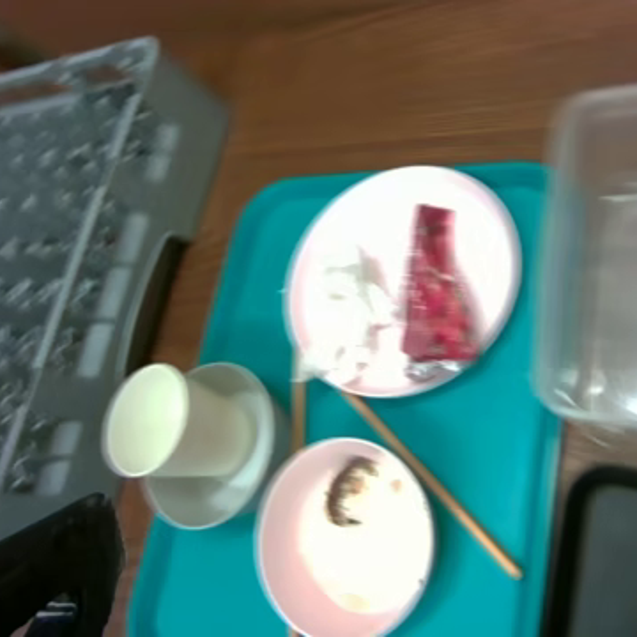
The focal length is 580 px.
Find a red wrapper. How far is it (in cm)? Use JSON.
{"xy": [439, 338], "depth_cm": 39.3}
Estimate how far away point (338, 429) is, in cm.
43.1
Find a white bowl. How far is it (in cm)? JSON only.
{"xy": [195, 503], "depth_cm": 43.5}
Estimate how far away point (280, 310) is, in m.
0.490
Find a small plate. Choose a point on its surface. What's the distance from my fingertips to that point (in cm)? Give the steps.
Where the fingertips would meet: at (391, 527), depth: about 9.5 cm
Small plate: at (310, 611), depth: about 36.3 cm
Ahead = object depth - fingertip depth = 36.3 - 9.5 = 26.8 cm
Right of the fingertips: about -5.2 cm
Down from the fingertips: about 15.3 cm
Total distance = sqrt(ahead^2 + right^2 + down^2) = sqrt(26.8^2 + (-5.2)^2 + 15.3^2) = 31.3 cm
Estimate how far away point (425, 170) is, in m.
0.447
